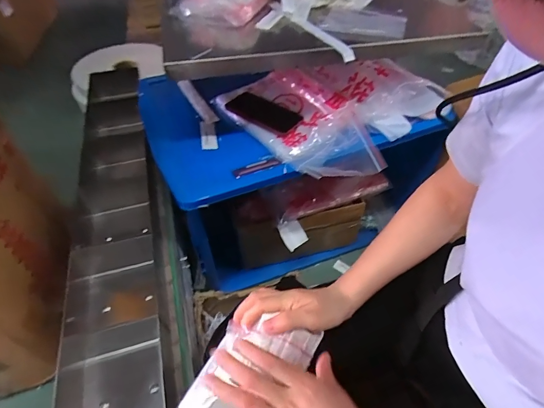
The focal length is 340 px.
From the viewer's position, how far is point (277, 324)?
1.271 feet

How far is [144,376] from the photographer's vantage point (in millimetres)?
524

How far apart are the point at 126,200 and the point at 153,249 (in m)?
0.169

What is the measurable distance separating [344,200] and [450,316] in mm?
500

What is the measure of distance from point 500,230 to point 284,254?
707mm

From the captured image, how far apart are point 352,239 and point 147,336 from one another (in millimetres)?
628

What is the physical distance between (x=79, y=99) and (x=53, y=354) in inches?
42.97

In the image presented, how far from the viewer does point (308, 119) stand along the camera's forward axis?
0.702 metres

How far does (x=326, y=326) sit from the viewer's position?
1.295 feet

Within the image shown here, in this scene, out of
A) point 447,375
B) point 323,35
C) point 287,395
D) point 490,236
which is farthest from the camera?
point 323,35

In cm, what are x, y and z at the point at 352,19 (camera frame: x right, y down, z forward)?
(15.8, -36.0, 65.4)

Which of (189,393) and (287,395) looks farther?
(189,393)

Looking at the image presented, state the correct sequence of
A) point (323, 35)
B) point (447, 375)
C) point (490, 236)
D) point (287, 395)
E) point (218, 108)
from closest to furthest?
point (490, 236) < point (287, 395) < point (447, 375) < point (323, 35) < point (218, 108)

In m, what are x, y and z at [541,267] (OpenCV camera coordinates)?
(0.187, 0.044, 0.226)

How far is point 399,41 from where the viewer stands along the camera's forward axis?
622mm

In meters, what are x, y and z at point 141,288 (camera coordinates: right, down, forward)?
(-0.232, 0.150, 0.621)

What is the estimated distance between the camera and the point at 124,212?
746 millimetres

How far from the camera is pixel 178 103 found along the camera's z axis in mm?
790

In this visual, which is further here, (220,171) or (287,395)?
(220,171)

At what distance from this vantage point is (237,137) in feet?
2.337

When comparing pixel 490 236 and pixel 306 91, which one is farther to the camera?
pixel 306 91

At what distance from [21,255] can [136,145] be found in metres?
0.322

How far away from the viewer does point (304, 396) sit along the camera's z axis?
1.015 feet
